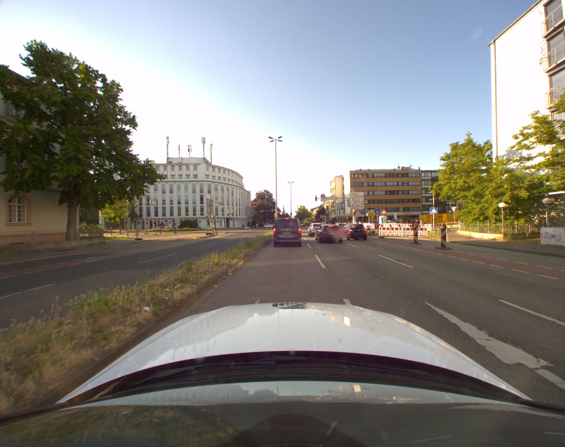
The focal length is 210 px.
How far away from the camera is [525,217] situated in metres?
18.2

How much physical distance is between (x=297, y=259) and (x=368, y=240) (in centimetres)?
1104

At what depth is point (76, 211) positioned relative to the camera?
17761 millimetres

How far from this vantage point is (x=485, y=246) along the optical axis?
1315 cm

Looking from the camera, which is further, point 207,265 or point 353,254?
point 353,254

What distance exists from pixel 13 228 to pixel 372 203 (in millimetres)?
70170

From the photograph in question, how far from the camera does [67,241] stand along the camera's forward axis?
17.3m

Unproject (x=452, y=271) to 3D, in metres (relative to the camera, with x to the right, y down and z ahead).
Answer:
(5.17, 1.50, 6.57)

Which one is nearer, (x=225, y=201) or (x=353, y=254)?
(x=353, y=254)

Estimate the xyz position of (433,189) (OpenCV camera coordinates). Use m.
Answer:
(15.50, -3.43, 22.28)

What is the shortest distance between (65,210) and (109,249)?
827 cm

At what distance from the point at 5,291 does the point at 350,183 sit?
71.4m

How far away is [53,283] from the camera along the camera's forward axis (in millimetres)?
5953

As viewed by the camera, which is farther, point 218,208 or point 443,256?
point 218,208

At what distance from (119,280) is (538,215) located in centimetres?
2780

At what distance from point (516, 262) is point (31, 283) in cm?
1590

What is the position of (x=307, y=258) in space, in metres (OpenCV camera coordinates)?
(0.91, 1.55, 9.20)

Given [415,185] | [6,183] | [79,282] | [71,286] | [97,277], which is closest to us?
[71,286]

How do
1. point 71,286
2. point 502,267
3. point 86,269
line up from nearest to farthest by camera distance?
point 71,286, point 502,267, point 86,269

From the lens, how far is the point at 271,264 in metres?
7.87

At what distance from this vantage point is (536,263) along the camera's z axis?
7.74 meters

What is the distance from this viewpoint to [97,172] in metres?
19.9

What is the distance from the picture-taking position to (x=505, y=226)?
55.0ft
